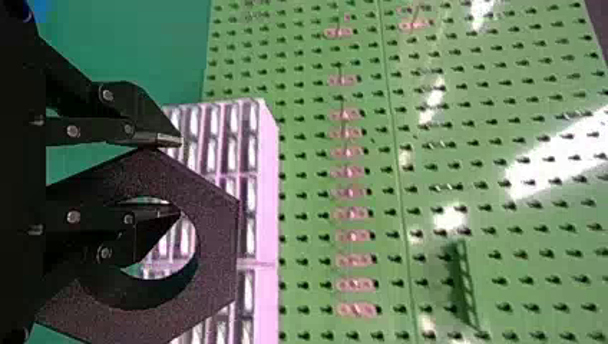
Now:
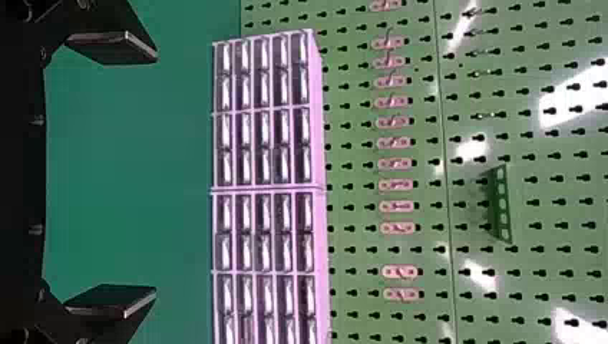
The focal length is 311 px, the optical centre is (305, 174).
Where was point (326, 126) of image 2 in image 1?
[281, 196]
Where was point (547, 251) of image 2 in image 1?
[519, 338]
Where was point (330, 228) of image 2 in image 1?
[282, 310]
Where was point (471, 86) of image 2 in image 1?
[427, 158]
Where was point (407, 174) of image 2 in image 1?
[366, 248]
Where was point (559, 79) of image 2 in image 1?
[511, 153]
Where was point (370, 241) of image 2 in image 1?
[326, 326]
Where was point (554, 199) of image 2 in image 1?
[520, 278]
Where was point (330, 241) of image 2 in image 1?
[281, 325]
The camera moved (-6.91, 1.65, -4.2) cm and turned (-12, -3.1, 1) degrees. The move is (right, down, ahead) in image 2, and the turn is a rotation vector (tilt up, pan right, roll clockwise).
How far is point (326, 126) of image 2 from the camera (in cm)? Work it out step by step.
In image 1: (281, 196)
Lens distortion: small
With the camera's turn undone = (281, 196) rotated by (12, 3.1, -1) degrees = (298, 131)
Parallax in x = 298 − 326 = -28 px
Pixels from centre = 298 − 305 = -7 px
Depth = (focal length × move right − pixels from centre × move ahead) ÷ parallax = (311 × (-6.91) − (-7) × (-4.2)) ÷ (-28) = (-2149.01 − 29.4) ÷ (-28) = -2178.41 ÷ (-28) = 77.8 cm
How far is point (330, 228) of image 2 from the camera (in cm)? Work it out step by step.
In image 1: (282, 310)
Lens distortion: small
With the camera's turn undone = (282, 310) rotated by (12, 3.1, -1) degrees = (302, 238)
Parallax in x = 302 − 330 = -28 px
Pixels from centre = 302 − 305 = -3 px
Depth = (focal length × move right − pixels from centre × move ahead) ÷ parallax = (311 × (-6.91) − (-3) × (-4.2)) ÷ (-28) = (-2149.01 − 12.6) ÷ (-28) = -2161.61 ÷ (-28) = 77.2 cm
